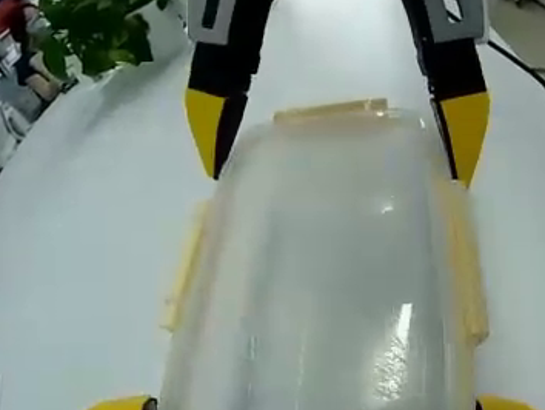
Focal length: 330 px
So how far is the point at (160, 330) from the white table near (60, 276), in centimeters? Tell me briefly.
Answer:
18.1 centimeters or so.
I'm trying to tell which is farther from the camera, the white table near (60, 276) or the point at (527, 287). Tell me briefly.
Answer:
the white table near (60, 276)
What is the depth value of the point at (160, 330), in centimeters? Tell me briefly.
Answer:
Roughly 20.8 centimeters from the viewpoint.
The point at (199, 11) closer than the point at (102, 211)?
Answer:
yes
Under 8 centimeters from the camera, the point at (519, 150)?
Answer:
no
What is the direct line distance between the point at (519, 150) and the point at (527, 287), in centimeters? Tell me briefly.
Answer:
Estimated: 11.8 centimeters.
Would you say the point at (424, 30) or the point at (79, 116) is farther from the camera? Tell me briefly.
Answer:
The point at (79, 116), I'd say.
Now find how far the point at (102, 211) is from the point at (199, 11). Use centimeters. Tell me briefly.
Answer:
Best guess: 27.2 centimeters.
